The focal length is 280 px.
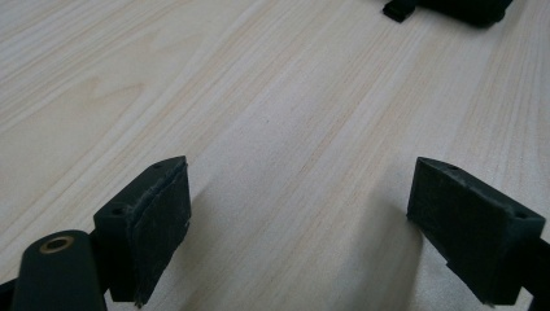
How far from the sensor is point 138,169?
114 mm

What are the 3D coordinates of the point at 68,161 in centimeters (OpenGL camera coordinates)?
(-8.6, -0.2, -11.5)

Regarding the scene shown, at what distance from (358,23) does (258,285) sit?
141 mm

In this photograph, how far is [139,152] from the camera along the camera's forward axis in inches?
4.63

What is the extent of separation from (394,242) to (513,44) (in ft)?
0.427

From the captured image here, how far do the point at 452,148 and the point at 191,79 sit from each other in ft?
0.399

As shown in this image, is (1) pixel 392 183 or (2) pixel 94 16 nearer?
(1) pixel 392 183

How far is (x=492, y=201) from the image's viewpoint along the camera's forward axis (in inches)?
2.52

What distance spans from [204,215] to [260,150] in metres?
0.034

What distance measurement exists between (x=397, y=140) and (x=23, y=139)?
0.526ft

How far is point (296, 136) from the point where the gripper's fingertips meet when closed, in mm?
18

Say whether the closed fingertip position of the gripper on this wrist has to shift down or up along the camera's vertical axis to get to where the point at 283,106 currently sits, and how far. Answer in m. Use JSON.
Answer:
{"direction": "up", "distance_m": 0.030}

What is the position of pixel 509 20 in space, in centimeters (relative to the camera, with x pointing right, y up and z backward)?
(13.1, 7.6, -15.6)

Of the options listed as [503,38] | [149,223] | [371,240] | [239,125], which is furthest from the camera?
[503,38]

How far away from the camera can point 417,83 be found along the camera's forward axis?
135 millimetres

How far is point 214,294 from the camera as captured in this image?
94mm

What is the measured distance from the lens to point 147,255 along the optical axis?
6.6 centimetres

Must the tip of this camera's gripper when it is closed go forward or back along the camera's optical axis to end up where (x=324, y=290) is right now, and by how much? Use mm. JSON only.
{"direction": "back", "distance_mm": 19}

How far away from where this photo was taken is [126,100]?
0.130 m

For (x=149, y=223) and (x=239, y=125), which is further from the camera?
(x=239, y=125)

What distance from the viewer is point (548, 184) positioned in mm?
111

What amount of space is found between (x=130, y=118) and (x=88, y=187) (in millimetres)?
34

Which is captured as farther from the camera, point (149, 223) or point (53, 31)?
point (53, 31)

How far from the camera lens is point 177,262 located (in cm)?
9.8

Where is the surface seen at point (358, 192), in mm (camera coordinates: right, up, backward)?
(33, -14, -110)

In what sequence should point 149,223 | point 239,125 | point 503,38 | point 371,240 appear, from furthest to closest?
1. point 503,38
2. point 239,125
3. point 371,240
4. point 149,223

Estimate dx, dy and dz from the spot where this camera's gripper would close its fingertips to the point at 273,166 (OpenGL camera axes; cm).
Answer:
(-1.0, 0.3, -0.2)
